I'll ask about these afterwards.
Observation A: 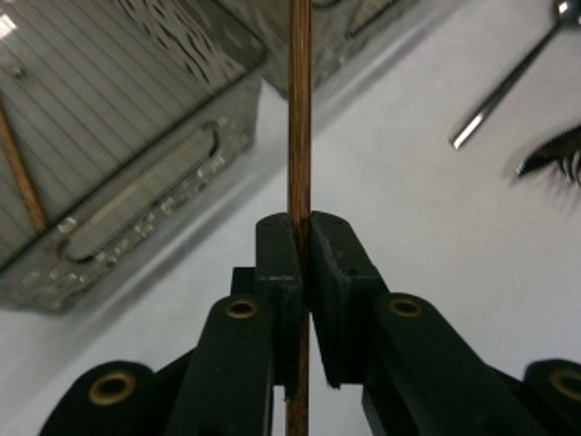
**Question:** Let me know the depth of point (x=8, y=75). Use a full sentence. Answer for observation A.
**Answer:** The z-distance from the camera to point (x=8, y=75) is 22.7 cm.

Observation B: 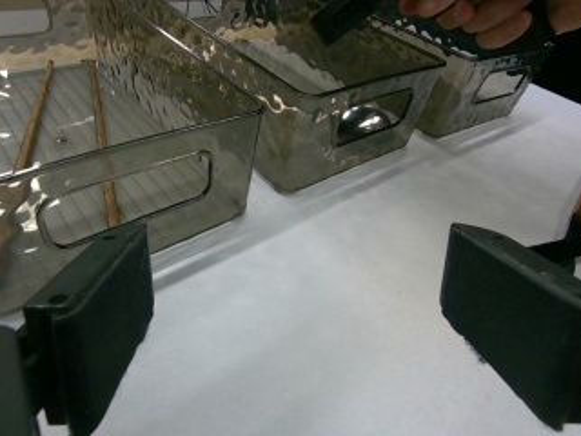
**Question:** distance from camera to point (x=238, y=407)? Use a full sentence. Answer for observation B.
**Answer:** From where the picture was taken, point (x=238, y=407) is about 16.8 cm away.

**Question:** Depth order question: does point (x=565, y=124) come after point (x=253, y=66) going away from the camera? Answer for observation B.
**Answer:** yep

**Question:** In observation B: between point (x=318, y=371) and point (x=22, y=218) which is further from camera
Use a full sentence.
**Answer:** Of point (x=318, y=371) and point (x=22, y=218), the one with the larger depth is point (x=318, y=371).

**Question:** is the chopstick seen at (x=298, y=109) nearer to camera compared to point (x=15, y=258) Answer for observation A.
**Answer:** yep

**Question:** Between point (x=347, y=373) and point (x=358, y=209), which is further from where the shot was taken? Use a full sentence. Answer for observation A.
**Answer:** Out of point (x=358, y=209) and point (x=347, y=373), the one further from the camera is point (x=358, y=209).

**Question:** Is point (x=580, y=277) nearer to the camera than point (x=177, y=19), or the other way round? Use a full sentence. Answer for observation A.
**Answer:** Of point (x=177, y=19) and point (x=580, y=277), the lower depth value goes to point (x=177, y=19).

